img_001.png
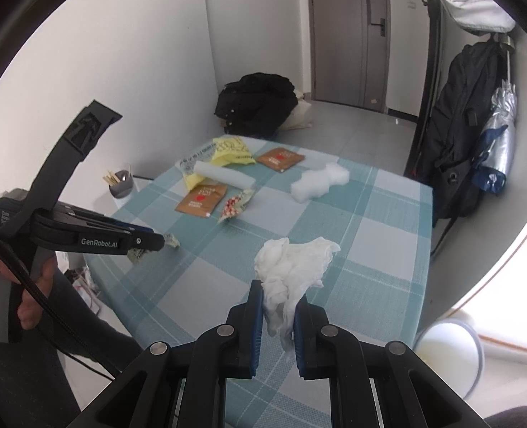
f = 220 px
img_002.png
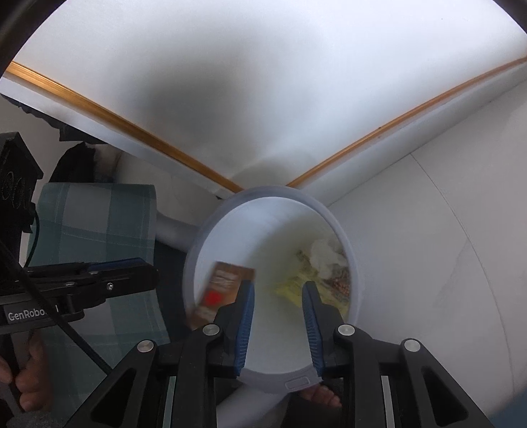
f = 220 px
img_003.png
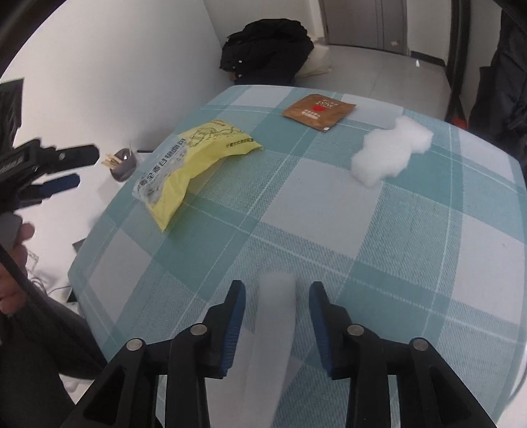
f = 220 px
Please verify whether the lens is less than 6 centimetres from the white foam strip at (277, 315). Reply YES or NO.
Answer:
NO.
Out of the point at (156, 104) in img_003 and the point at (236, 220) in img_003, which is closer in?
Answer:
The point at (236, 220) in img_003.
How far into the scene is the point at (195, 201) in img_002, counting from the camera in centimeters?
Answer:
64.4 centimetres.
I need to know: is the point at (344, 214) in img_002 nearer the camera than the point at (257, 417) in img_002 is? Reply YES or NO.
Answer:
NO.
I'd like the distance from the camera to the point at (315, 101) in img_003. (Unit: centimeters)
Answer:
23.1 centimetres.
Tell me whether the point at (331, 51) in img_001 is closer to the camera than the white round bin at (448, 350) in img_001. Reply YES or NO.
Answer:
NO.
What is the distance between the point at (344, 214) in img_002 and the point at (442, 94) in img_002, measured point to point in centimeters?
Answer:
28.5 centimetres.
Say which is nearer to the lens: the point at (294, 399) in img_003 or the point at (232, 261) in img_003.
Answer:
The point at (294, 399) in img_003.
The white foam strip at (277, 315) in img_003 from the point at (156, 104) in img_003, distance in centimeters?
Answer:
101.2 centimetres.
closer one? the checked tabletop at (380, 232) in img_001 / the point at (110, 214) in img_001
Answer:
The checked tabletop at (380, 232) in img_001.
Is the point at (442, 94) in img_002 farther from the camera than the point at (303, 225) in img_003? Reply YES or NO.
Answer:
YES.
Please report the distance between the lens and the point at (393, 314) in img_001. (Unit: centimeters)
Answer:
15.8 centimetres.
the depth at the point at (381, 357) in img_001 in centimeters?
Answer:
5.7 centimetres.
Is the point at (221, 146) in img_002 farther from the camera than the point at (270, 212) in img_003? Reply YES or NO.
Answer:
YES.
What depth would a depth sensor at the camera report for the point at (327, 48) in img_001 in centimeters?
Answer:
180.1 centimetres.
